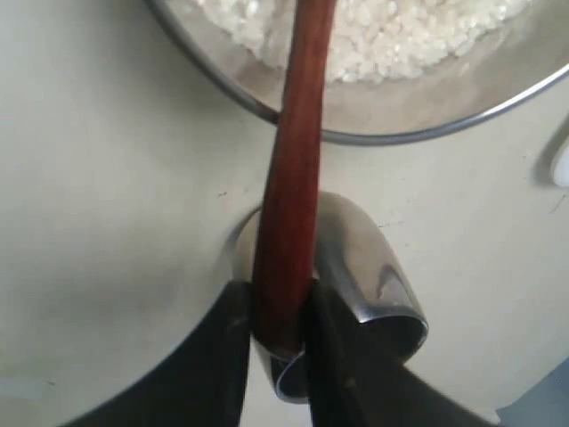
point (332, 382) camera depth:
76mm.
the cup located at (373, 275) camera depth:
172mm.
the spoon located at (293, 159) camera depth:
100mm.
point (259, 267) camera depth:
105mm.
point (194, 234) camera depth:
212mm.
